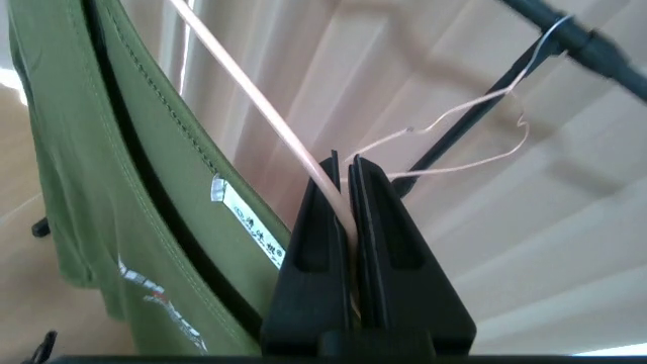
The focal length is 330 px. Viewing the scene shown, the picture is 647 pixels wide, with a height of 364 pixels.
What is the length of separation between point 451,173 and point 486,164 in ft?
0.283

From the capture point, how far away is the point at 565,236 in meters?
0.840

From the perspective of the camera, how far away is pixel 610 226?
74.1cm

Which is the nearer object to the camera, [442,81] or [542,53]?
[542,53]

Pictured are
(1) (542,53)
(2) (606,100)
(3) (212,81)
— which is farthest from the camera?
(3) (212,81)

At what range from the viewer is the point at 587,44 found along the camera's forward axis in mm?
344

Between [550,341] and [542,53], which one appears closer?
[542,53]

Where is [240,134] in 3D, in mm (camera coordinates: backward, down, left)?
(-936, -134, 233)

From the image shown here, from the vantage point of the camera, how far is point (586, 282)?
0.839 metres

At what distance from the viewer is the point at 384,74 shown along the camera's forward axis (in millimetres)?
685

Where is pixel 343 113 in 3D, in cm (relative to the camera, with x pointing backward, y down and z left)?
(-78.6, -16.3, -5.2)

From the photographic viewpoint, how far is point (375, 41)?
0.647 metres

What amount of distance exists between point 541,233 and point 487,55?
21.70 inches

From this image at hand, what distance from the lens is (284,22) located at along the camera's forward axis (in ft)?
2.150

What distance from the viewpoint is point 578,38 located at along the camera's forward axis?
34.0 cm

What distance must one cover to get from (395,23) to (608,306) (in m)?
0.911

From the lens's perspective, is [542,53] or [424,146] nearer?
[542,53]

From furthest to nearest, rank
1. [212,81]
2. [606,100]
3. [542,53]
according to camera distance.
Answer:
[212,81] > [606,100] > [542,53]

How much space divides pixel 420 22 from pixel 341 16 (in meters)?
0.147

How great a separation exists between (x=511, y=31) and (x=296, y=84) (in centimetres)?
43.3

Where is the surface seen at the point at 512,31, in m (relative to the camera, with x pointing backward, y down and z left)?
(-0.563, -0.262, -0.333)

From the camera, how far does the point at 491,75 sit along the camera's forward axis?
2.055 ft

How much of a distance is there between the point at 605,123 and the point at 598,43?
0.406 metres
